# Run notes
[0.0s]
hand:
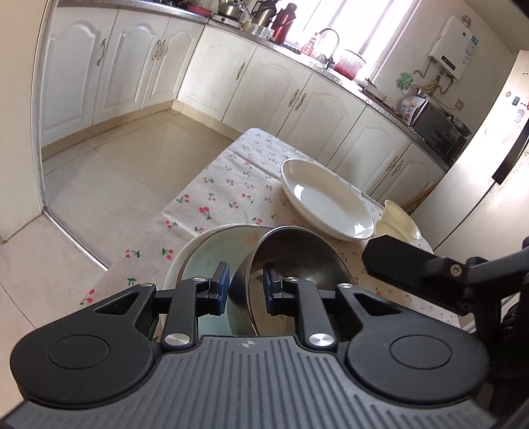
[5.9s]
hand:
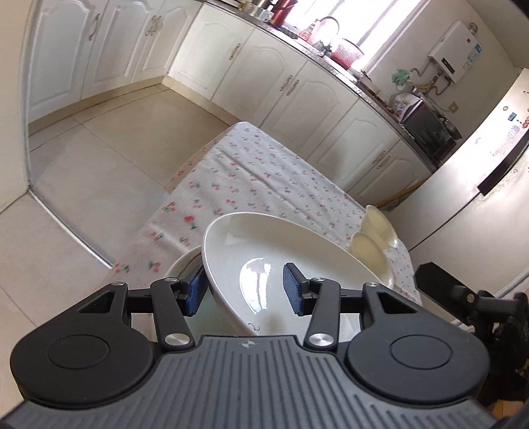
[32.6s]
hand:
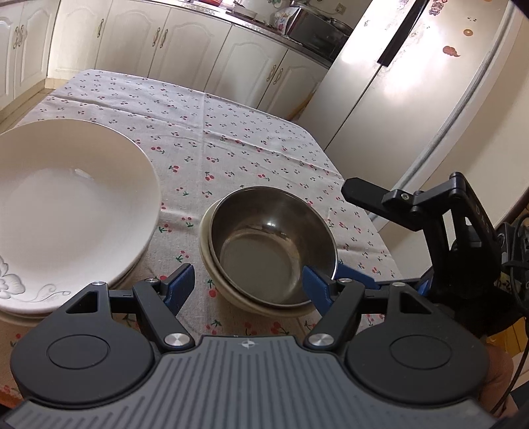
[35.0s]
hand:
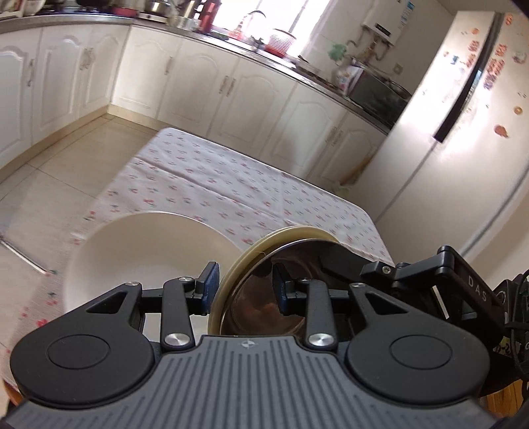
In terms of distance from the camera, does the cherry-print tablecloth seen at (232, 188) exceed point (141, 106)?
No

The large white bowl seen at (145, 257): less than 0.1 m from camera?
No

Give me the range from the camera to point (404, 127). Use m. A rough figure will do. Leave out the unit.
0.99

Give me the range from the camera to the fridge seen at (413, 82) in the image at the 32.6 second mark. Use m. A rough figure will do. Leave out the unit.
0.60

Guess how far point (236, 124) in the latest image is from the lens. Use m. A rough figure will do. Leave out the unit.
1.46

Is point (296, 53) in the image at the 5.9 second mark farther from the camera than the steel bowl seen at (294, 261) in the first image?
Yes

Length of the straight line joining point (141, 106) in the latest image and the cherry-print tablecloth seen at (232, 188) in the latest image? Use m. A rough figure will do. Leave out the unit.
1.37

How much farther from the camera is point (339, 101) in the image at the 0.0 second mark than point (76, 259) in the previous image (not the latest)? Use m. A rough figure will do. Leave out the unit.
1.14

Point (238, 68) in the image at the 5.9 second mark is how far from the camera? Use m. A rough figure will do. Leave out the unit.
1.30

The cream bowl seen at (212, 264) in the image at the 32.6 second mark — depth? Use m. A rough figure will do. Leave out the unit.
0.13

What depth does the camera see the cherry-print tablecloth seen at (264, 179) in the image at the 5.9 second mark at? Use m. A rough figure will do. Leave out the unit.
0.36

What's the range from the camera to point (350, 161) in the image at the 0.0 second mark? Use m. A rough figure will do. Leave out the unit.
1.43

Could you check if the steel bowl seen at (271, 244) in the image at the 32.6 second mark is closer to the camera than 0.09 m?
No

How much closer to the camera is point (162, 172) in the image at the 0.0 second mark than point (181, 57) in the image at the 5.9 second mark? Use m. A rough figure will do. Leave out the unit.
0.26

